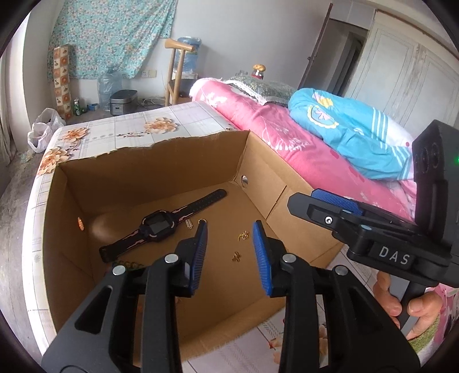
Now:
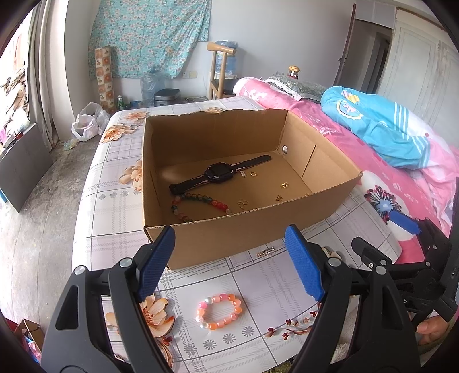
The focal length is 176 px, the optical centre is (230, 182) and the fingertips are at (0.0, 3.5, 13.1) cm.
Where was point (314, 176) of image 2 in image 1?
[282, 221]
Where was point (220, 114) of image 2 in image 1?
[151, 148]
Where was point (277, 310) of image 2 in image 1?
out of view
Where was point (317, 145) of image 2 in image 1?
[288, 185]
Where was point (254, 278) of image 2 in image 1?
[212, 362]
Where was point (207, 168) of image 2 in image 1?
[142, 222]
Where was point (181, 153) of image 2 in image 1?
[109, 200]
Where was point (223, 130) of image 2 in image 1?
[158, 166]
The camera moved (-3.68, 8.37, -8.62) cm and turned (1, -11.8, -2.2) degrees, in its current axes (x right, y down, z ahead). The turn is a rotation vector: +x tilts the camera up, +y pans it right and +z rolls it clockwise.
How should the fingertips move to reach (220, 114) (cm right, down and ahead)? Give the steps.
Same point in image 1: (151, 148)
Lens distortion: small
Corrected for the turn = (151, 148) rotated by (-1, 11.8, 2.2) degrees = (193, 151)
Parallax in y = 151 − 114 = 37 px
Pixels from centre = 151 − 182 = -31 px
Depth = (focal length × move down − pixels from centre × move ahead) / parallax = (176 × 8.37 − (-31) × (-8.62)) / 37 = (1473.12 − 267.22) / 37 = 1205.9 / 37 = 32.6 cm
Right of the camera ≈ -2.1 cm
Down from the camera ≈ -13.2 cm
Offset = (right, down, depth) − fingertips = (-2.1, -13.2, 32.6) − (0.0, 3.5, 13.1) = (-2.1, -16.7, 19.5) cm
Would closing now pinch that exact spot? no
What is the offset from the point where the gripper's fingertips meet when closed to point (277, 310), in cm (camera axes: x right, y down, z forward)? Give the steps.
Same point in image 1: out of view, so can't triangulate
Depth by eye ≈ 17.9 cm
Right of the camera ≈ 6.1 cm
Down from the camera ≈ 16.6 cm
Offset = (right, down, depth) − fingertips = (6.1, 16.6, 17.9) − (0.0, 3.5, 13.1) = (6.1, 13.1, 4.8) cm
Would closing now pinch that exact spot? no
